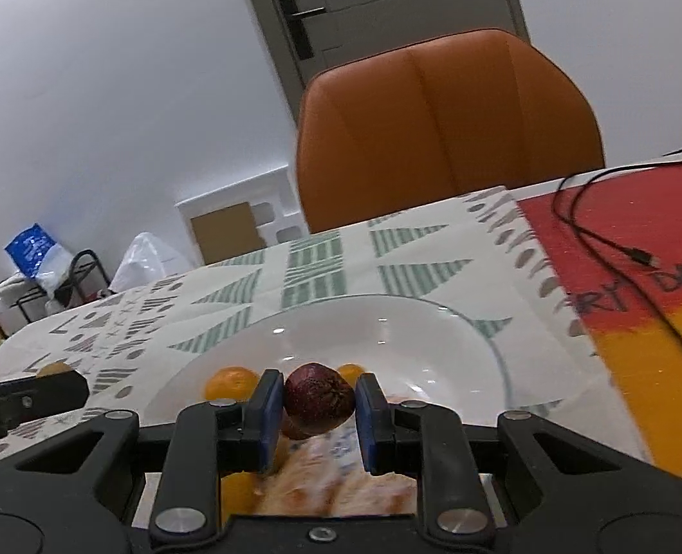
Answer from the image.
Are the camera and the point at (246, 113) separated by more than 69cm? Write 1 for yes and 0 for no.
1
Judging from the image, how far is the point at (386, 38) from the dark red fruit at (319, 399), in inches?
63.2in
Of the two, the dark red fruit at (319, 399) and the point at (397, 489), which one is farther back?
the point at (397, 489)
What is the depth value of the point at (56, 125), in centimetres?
162.4cm
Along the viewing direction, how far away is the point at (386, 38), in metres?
1.487m
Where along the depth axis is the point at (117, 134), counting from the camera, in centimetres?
165.1cm
